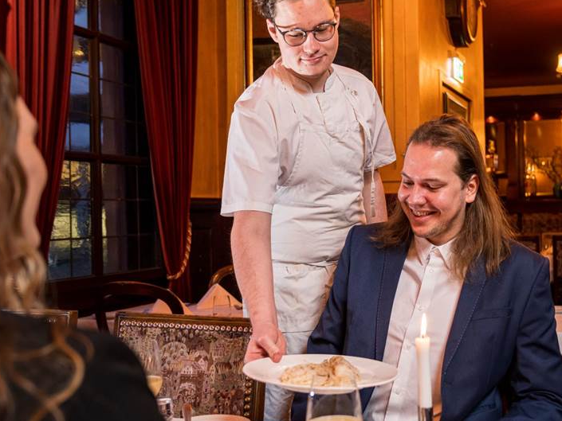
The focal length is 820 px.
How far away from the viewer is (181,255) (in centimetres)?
564

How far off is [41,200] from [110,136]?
46.9 inches

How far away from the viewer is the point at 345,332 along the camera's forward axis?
2315 mm

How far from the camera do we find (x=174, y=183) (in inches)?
219

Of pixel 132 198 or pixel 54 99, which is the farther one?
pixel 132 198

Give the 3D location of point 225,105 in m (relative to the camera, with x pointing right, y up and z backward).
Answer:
(-0.40, 0.78, -6.11)

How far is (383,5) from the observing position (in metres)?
5.69

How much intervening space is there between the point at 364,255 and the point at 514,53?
9.58 meters

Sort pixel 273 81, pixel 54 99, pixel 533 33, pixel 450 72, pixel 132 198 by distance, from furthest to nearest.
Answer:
1. pixel 533 33
2. pixel 450 72
3. pixel 132 198
4. pixel 54 99
5. pixel 273 81

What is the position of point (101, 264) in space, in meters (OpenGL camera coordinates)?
(-1.08, -0.33, -5.05)

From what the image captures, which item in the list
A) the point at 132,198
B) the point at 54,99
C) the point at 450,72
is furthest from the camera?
the point at 450,72

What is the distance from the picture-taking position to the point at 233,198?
223cm

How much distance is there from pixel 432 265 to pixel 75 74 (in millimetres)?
3268

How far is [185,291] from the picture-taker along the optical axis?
572 centimetres

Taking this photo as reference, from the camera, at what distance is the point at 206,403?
2.29 m

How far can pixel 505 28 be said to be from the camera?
32.1 ft

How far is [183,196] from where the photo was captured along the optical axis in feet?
18.4

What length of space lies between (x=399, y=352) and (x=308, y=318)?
0.33 m

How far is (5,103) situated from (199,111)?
5298mm

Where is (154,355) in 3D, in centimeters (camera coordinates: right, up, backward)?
(-35, -40, -229)

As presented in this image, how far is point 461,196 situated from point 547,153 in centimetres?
1138

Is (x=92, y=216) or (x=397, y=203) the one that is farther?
(x=92, y=216)
